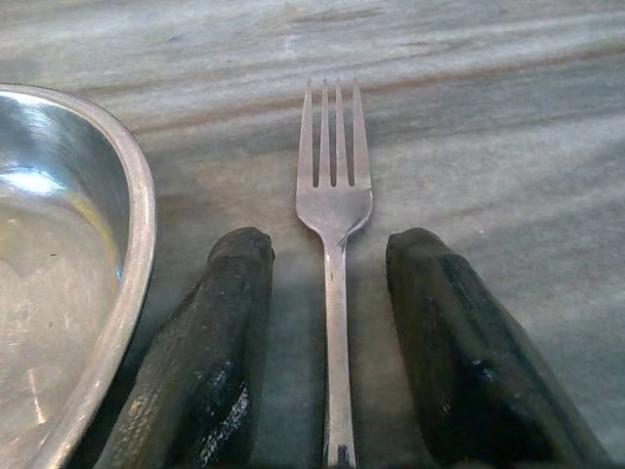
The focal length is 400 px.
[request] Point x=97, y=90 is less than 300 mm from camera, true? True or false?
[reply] True.
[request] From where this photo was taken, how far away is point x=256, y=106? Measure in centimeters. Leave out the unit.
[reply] 15.8
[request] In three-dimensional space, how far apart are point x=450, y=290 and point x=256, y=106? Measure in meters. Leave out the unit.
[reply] 0.115
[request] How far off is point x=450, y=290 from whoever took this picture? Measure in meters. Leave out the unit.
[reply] 0.072
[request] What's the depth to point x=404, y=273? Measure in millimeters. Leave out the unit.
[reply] 89
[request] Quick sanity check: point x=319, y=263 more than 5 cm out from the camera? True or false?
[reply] True.
